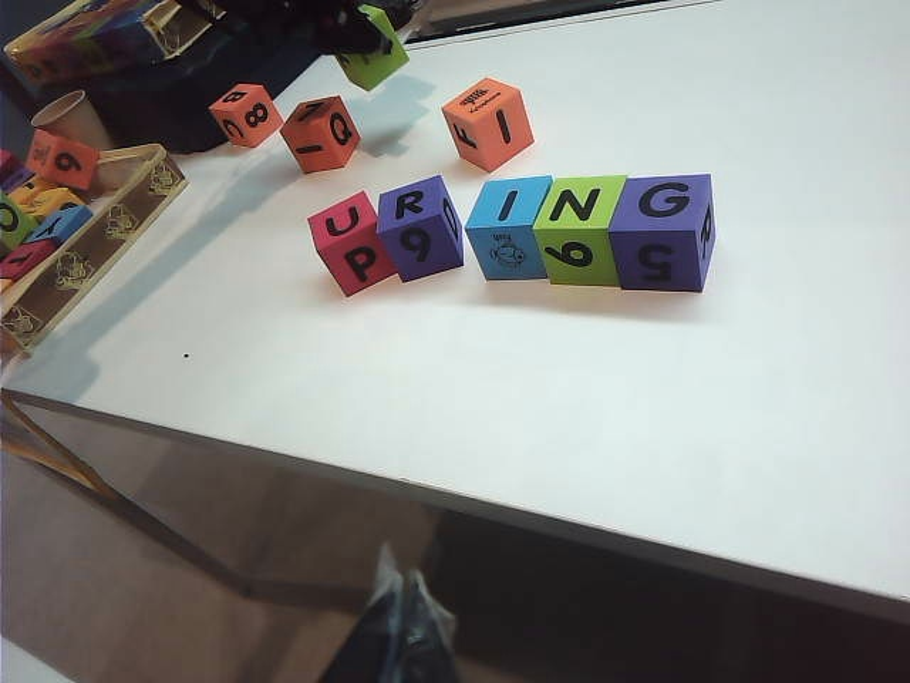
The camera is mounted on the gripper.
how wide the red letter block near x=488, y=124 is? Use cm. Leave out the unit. 6.9
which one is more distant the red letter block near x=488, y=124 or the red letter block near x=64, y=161 red letter block near x=64, y=161
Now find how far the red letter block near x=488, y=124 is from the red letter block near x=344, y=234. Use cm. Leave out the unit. 15.9
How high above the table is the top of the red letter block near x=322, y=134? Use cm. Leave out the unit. 5.1
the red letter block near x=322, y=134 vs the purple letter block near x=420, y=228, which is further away red letter block
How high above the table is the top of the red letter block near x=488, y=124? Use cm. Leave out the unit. 5.1
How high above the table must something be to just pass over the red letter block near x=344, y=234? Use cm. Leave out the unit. 5.1
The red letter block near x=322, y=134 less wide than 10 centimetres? yes
